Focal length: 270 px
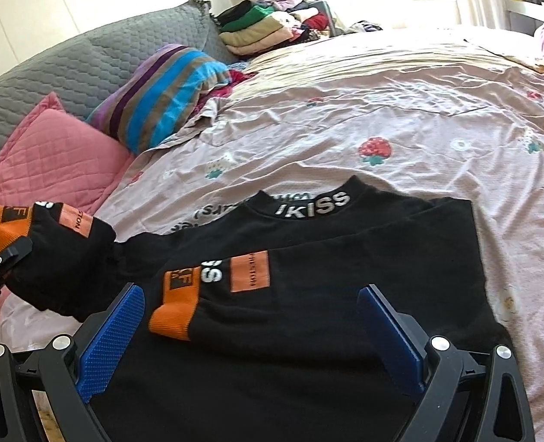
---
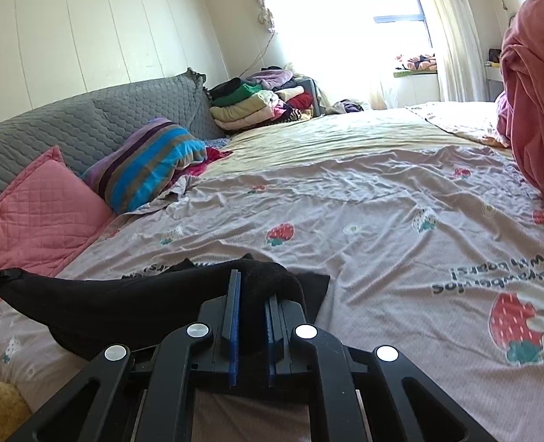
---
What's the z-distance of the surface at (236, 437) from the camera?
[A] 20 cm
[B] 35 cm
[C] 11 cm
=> A
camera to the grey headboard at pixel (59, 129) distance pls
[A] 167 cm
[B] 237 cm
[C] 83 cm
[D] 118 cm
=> C
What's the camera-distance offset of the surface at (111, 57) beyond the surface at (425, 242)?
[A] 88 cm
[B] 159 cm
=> A
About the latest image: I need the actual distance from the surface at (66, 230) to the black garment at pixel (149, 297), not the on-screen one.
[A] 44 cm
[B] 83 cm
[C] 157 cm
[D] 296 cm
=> B
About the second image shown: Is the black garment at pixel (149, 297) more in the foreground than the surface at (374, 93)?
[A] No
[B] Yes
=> B
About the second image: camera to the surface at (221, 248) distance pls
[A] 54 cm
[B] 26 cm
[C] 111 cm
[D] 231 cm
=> A
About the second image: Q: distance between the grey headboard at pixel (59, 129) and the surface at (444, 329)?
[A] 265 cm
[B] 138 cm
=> B
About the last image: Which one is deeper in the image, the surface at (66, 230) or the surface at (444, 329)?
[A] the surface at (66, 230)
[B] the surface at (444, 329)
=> A
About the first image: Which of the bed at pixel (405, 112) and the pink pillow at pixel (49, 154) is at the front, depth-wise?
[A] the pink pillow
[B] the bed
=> B
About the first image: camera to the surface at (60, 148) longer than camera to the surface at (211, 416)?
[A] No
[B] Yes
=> B
